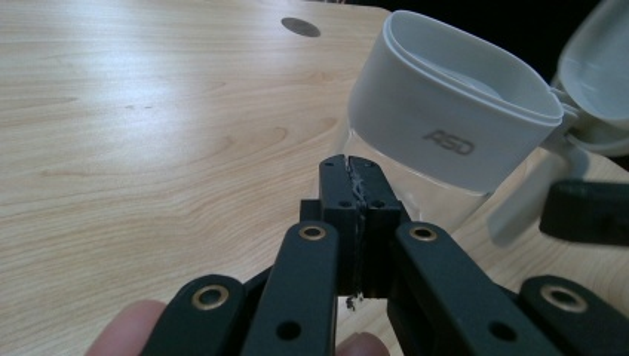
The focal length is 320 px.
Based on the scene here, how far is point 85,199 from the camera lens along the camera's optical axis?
14.9 centimetres

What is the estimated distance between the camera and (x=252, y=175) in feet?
0.631

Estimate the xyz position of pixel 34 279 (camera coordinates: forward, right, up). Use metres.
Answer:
(0.120, -0.105, -0.038)

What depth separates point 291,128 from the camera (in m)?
0.237

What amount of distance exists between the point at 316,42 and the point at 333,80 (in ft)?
0.269

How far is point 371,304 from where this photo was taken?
0.513 ft

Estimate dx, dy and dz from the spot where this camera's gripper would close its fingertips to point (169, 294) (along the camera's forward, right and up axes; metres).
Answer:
(0.020, -0.069, -0.046)

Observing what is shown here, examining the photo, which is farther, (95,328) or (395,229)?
(95,328)

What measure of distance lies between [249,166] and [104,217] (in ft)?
0.262

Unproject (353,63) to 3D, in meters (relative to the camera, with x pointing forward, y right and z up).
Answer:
(0.359, 0.044, 0.129)

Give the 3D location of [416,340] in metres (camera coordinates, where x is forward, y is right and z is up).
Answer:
(0.068, 0.021, -0.034)

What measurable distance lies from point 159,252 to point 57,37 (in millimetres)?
192

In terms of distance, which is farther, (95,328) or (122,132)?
(122,132)

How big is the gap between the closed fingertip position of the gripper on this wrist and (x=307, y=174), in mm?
98

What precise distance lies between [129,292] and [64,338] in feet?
0.076

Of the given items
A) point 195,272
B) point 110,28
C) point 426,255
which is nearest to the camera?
point 426,255

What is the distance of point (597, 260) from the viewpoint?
242 mm

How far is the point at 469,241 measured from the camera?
21.3 cm

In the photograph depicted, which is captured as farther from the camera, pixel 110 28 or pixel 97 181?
pixel 110 28

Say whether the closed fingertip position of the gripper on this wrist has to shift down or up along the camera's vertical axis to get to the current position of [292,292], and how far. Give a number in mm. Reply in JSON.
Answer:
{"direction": "down", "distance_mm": 18}

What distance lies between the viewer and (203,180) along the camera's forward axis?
0.178 meters

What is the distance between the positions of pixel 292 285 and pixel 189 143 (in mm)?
159

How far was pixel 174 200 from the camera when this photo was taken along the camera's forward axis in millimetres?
163

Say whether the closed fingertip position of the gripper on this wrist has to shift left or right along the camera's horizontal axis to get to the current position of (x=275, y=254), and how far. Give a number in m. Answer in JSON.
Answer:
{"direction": "left", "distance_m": 0.029}

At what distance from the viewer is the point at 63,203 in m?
0.144

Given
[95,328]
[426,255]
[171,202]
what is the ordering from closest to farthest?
[426,255] < [95,328] < [171,202]

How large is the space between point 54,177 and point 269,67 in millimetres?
190
